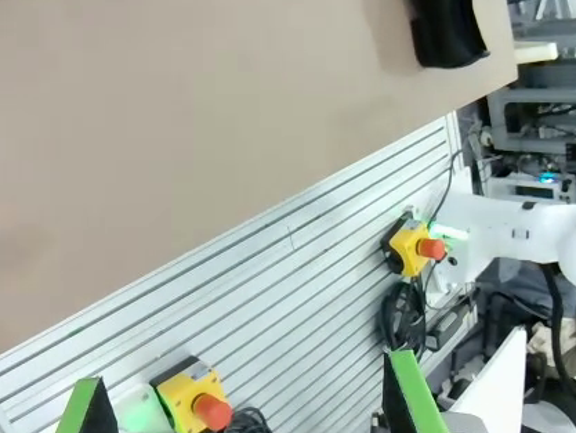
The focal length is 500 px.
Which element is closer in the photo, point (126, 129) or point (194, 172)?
point (126, 129)

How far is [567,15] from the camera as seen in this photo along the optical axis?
3683 mm

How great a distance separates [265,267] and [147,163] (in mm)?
334

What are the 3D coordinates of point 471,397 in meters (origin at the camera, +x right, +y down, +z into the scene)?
(0.435, 0.414, 1.065)

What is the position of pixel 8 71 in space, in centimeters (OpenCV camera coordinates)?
(-21.6, -11.7, 34.0)

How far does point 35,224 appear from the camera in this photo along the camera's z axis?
0.371m

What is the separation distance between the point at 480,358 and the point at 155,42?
3.021m

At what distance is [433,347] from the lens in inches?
41.07

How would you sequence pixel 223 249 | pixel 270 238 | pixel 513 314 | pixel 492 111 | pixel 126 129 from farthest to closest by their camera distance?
pixel 513 314
pixel 492 111
pixel 270 238
pixel 223 249
pixel 126 129

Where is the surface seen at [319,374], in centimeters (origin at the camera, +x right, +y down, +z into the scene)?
(5.8, 27.3, 84.5)

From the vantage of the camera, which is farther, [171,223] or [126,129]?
[171,223]

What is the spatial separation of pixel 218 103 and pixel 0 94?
211 millimetres

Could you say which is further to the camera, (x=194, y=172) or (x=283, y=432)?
(x=283, y=432)

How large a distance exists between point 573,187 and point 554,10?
208.7 cm

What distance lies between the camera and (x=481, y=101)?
8.702 ft

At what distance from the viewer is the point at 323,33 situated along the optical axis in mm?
567

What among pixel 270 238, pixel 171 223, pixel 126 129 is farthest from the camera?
pixel 270 238

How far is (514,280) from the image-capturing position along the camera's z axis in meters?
2.711

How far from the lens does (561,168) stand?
2594 millimetres

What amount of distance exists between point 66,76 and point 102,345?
33.9cm

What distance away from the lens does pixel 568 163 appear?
2.557 metres

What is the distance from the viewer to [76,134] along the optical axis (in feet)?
1.270

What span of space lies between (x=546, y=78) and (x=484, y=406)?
207.7 cm
